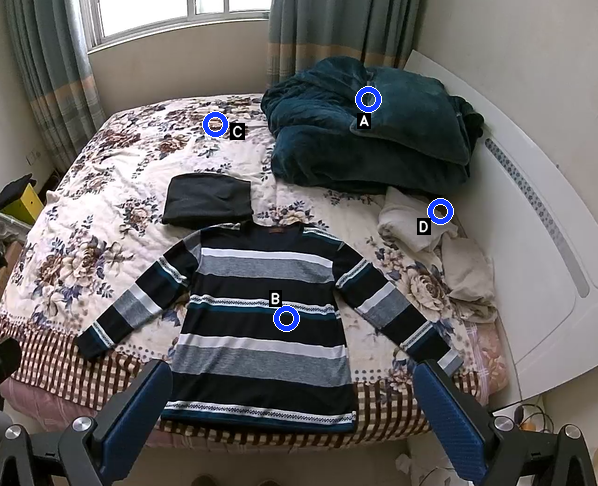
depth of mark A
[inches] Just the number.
34.8
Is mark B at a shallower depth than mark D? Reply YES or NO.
YES.
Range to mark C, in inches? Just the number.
48.4
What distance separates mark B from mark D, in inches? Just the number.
28.2
